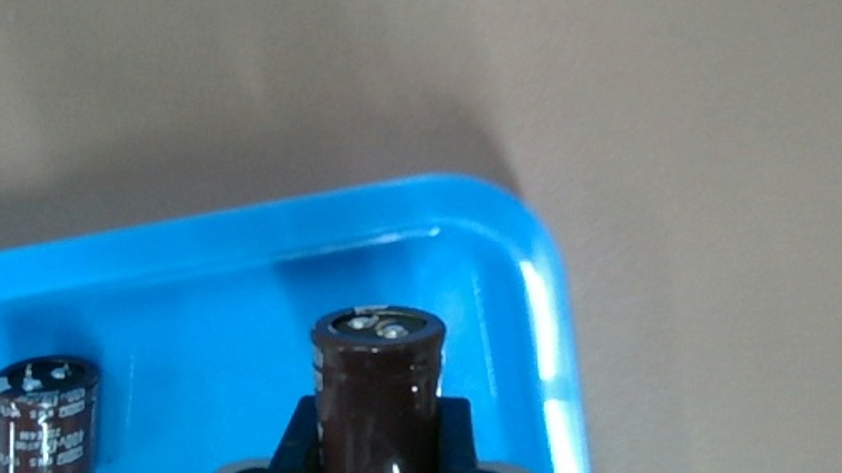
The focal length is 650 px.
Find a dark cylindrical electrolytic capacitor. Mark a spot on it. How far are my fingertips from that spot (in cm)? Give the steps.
Where the fingertips would meet: pixel (382, 459), depth ≈ 16.4 cm
Dark cylindrical electrolytic capacitor: pixel (375, 353), depth ≈ 12.9 cm
Forward = object depth - fingertip depth = 12.9 - 16.4 = -3.5 cm
Right of the fingertips ≈ 0.1 cm
Down from the fingertips ≈ -3.5 cm
Distance = sqrt(forward^2 + right^2 + down^2) = sqrt((-3.5)^2 + 0.1^2 + (-3.5)^2) = 5.0 cm
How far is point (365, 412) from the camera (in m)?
0.131
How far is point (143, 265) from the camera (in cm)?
17.6
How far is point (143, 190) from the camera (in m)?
0.204
